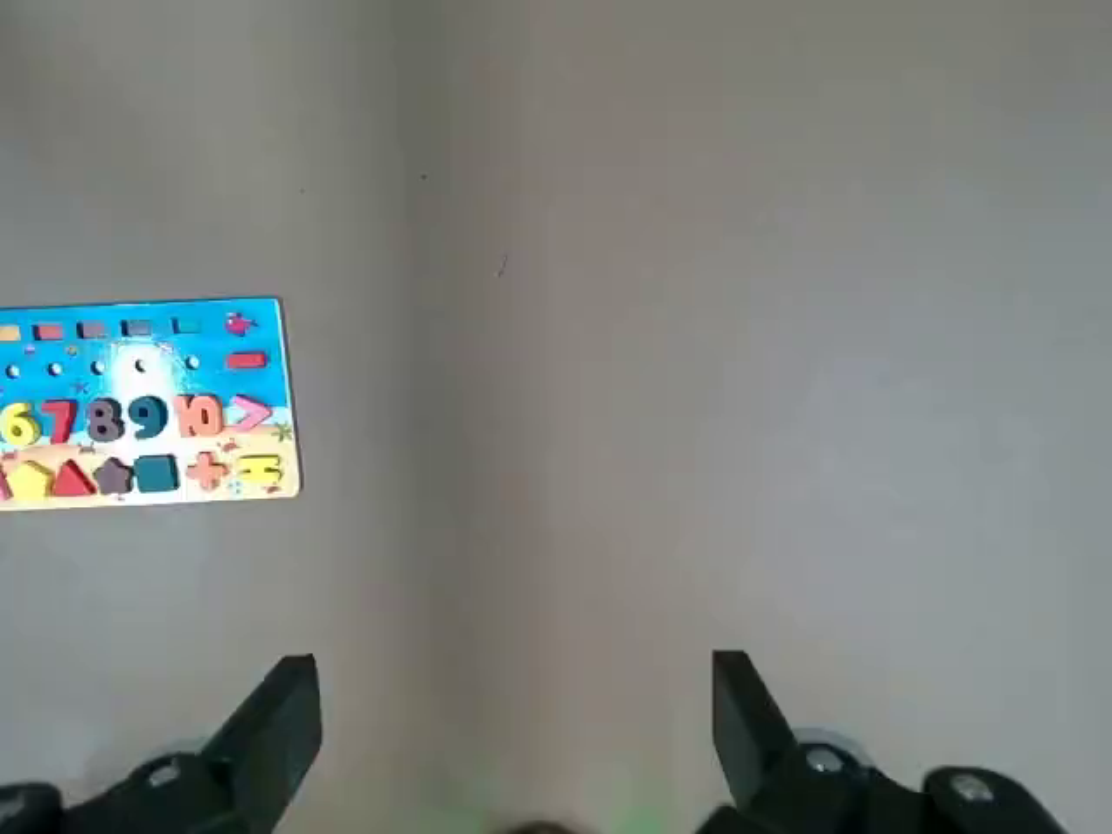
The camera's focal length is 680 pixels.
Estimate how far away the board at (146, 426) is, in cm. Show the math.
Actual size ~ 17.9 cm
Opposite edges: (141, 302), (150, 502)
Apparent size = sqrt((150 - 141)**2 + (502 - 302)**2) = 200 px
Distance = focal length * actual size / apparent size = 680 * 17.9 / 200 = 60.9 cm
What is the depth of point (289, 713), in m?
0.124
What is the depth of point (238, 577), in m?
0.627
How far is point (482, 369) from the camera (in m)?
0.595
